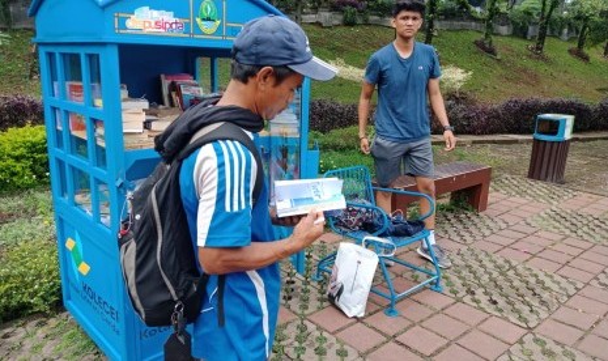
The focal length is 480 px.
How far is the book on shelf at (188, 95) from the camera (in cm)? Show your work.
Edges: (186, 81), (186, 109)
Physical size ≈ 17.2 cm
Apparent size = 109 - 81 = 28 px
Distance = focal length * physical size / apparent size = 480 * 17.2 / 28 = 294.9 cm
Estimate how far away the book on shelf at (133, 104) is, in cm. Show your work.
Edges: (121, 104), (149, 103)
Physical size ≈ 13.7 cm
Apparent size = sqrt((149 - 121)^2 + (104 - 103)^2) = 28 px
Distance = focal length * physical size / apparent size = 480 * 13.7 / 28 = 234.9 cm
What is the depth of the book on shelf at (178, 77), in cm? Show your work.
Edges: (160, 80), (193, 80)
Physical size ≈ 21.2 cm
Apparent size = 193 - 160 = 33 px
Distance = focal length * physical size / apparent size = 480 * 21.2 / 33 = 308.4 cm
